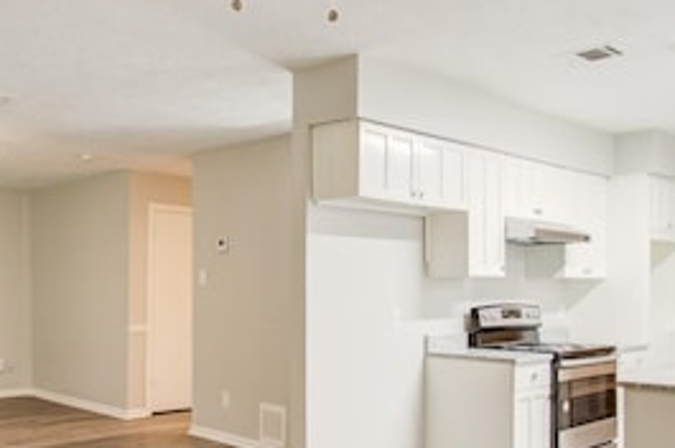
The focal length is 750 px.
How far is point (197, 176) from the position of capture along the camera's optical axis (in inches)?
278

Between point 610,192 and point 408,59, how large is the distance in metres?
2.65

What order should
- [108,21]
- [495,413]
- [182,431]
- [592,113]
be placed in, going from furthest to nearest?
[182,431] → [592,113] → [495,413] → [108,21]

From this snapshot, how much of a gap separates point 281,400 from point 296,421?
190 centimetres

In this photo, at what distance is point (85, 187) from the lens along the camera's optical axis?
8.69 m

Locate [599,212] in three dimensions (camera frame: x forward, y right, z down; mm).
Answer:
(5938, 2077, -73)

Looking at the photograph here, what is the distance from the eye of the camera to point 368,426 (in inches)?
173

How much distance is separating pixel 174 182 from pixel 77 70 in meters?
3.99

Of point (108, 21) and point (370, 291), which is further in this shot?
point (370, 291)

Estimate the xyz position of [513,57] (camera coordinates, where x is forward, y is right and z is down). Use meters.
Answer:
(4.15, 0.95, -0.89)

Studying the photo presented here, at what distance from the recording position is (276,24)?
368 centimetres

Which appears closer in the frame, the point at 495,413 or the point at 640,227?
the point at 495,413

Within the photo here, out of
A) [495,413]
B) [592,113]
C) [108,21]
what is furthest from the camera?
[592,113]

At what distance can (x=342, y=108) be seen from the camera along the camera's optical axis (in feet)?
13.6

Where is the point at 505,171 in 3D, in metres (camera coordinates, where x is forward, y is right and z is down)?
(5.02, 1.12, -0.33)

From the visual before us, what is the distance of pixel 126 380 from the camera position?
25.4 ft

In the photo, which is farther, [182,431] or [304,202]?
[182,431]

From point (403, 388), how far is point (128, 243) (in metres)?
4.26

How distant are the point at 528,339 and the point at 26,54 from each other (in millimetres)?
3765

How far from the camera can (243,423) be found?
20.8 ft

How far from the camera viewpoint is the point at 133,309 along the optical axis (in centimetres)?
787

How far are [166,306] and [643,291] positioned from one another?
4.87 m

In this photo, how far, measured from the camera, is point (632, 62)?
4221 millimetres
